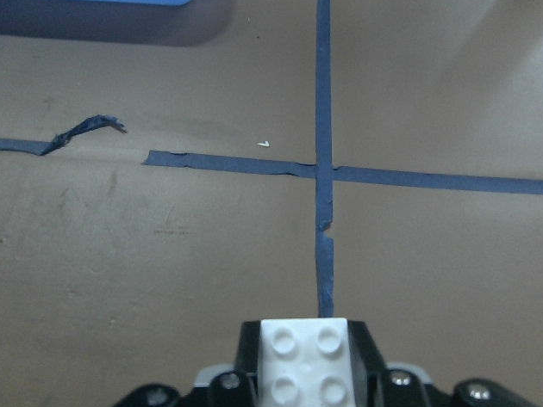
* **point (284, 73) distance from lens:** 0.267 metres
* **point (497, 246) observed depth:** 0.218 metres
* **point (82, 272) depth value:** 0.202 metres
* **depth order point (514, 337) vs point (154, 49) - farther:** Point (154, 49)
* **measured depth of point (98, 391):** 0.179 metres
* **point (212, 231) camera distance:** 0.214 metres
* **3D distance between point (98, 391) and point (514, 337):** 0.200 metres
